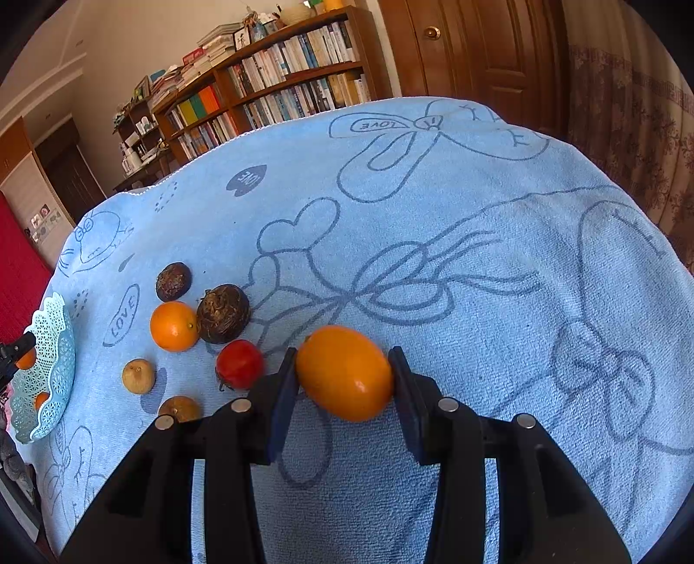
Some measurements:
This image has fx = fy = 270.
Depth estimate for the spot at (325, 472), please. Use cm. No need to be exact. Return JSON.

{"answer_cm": 10}

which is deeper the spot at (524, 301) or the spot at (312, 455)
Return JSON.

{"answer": "spot at (524, 301)"}

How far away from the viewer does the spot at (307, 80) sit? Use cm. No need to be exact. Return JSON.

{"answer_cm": 99}

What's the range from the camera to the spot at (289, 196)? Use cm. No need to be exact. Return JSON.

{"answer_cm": 26}

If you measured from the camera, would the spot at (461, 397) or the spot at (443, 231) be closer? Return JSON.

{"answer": "spot at (461, 397)"}

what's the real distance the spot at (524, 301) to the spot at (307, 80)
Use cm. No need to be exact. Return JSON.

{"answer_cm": 134}

